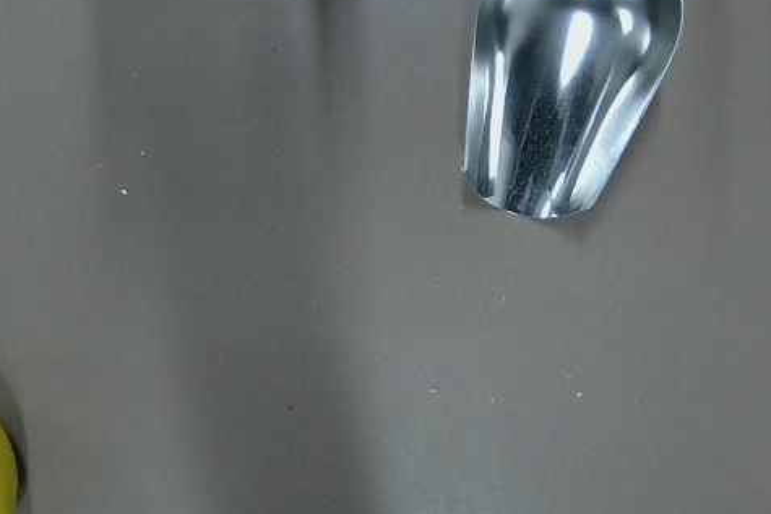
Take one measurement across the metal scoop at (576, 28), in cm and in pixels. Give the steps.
Physical span ≈ 9.7 cm
Edge pixels: (480, 1), (672, 56)
Span in the image = √((672 − 480)² + (56 − 1)²) = 200 px
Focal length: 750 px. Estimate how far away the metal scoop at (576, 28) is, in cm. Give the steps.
Depth = focal length × physical span ÷ span in the image = 750 × 9.7 ÷ 200 = 36.4 cm
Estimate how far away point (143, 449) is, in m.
0.411
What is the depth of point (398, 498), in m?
0.406
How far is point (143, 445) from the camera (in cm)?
41.0
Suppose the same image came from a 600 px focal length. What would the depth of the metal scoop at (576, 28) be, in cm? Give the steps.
Depth = focal length × physical span ÷ span in the image = 600 × 9.7 ÷ 200 = 29.1 cm
